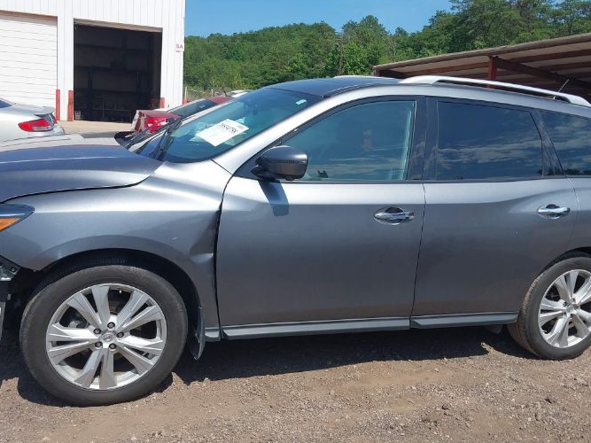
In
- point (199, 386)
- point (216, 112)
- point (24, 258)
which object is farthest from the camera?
point (216, 112)

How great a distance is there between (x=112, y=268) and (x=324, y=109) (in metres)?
1.45

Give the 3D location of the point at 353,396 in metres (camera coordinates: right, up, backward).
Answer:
(0.33, -1.00, -3.59)

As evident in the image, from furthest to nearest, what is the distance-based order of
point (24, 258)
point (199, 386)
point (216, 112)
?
point (216, 112) → point (199, 386) → point (24, 258)

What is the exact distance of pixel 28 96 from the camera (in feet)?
73.0

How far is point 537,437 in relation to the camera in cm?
327

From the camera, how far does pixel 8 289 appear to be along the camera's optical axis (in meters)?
3.14

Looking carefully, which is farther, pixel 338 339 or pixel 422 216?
pixel 338 339

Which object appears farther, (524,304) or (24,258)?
(524,304)

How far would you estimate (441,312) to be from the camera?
386 centimetres

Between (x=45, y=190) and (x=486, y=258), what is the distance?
2515 millimetres

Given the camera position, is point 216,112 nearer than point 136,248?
No

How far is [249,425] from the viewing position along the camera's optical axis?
126 inches

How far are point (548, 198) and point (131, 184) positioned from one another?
257cm

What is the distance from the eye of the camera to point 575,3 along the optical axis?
146 ft

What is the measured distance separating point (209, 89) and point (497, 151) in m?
49.7

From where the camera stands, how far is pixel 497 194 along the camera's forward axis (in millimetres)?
3848

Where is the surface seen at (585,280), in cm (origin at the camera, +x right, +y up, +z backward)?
(196, -40, -422)

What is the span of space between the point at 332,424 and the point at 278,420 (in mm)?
281

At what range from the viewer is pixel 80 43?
27705 mm

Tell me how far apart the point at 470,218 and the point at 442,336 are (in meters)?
1.21

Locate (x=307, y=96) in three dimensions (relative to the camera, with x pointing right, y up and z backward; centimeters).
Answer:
(7, 75, -377)

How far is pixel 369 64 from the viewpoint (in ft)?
122
